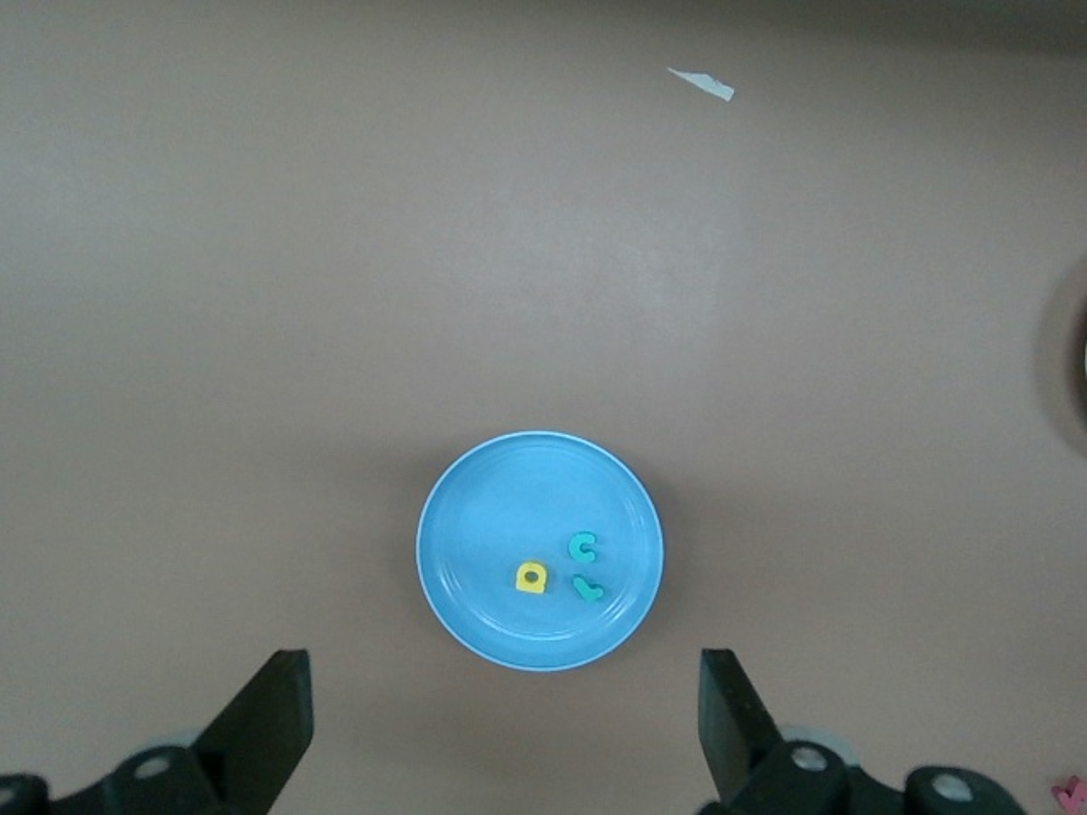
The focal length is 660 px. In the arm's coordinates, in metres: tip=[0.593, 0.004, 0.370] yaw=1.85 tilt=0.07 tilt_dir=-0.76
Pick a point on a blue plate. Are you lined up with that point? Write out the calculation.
Blue plate: pixel (484, 528)
Going straight down, the gripper lands at: (563, 437)
Offset right in the image ≈ -0.067 m
Offset up in the image ≈ -0.079 m
Image right, in the arm's axes = (cos(yaw), sin(yaw)) = (cos(1.85), sin(1.85)) = (-0.276, 0.961)
Image up, in the arm's axes = (-sin(yaw), cos(yaw)) = (-0.961, -0.276)
Move = offset right × image right + offset up × image up = -0.067 × (-0.276, 0.961) + (-0.079) × (-0.961, -0.276) = (0.094, -0.043) m
Goal = tip + move = (0.593, 0.004) + (0.094, -0.043) = (0.687, -0.039) m
Distance to move = √(0.094² + (-0.043)²) = 0.103 m
Lined up (within 0.02 m)? 0.103 ≥ 0.02, so no
